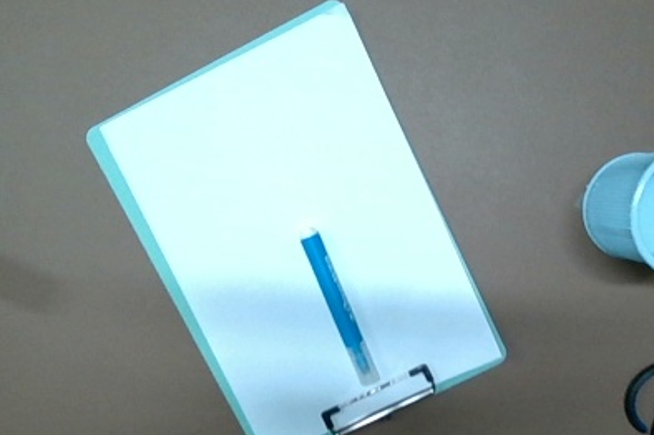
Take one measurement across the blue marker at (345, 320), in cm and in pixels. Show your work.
Actual size ≈ 13.2 cm
Edge pixels: (307, 230), (371, 382)
Apparent size = sqrt((371 - 307)^2 + (382 - 230)^2) = 165 px
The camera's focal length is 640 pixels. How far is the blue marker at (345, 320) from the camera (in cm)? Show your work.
Distance = focal length * actual size / apparent size = 640 * 13.2 / 165 = 51.2 cm
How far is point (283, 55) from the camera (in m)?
0.49
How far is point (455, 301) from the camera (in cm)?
51.2
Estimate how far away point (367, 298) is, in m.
0.51
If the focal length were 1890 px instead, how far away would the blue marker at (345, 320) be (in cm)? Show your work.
Distance = focal length * actual size / apparent size = 1890 * 13.2 / 165 = 151.2 cm
